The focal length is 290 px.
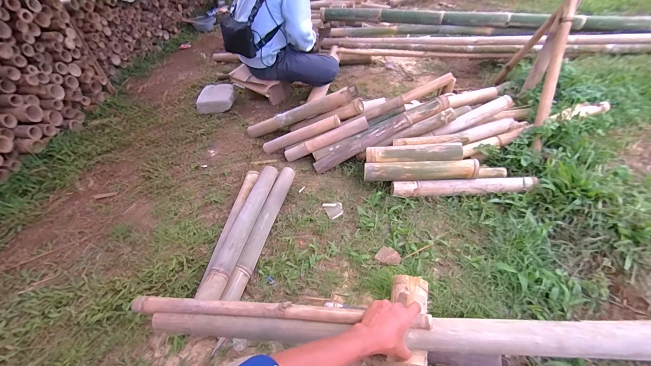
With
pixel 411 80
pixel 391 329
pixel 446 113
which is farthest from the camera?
pixel 411 80

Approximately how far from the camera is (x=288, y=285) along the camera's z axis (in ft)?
3.056

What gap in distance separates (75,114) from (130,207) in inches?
39.55

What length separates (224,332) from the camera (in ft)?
2.033

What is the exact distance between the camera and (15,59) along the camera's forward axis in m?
1.466

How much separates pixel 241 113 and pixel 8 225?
113.8 centimetres

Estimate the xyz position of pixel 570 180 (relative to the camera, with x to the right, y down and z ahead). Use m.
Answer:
(0.877, -0.010, 1.026)

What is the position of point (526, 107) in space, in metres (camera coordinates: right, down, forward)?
(0.959, -0.358, 1.366)

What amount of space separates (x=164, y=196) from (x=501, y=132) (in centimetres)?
148.5

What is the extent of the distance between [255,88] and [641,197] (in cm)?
173.1

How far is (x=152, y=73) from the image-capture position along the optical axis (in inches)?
84.08

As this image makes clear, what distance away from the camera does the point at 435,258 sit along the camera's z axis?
941mm

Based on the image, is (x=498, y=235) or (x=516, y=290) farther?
(x=498, y=235)

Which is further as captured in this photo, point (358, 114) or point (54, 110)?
point (54, 110)

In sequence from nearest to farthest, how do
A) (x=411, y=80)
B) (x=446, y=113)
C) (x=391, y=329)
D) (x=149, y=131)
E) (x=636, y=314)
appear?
(x=391, y=329)
(x=636, y=314)
(x=446, y=113)
(x=149, y=131)
(x=411, y=80)

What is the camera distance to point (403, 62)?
2113 millimetres

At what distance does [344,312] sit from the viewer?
599 millimetres

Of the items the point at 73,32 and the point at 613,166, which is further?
the point at 73,32

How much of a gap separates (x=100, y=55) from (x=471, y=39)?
8.103 ft

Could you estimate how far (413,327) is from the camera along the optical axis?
0.582 meters

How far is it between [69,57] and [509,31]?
2.843 m

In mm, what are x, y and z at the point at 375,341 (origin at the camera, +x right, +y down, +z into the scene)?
(88, 277, 501)

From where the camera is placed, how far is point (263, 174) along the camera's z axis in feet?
3.960
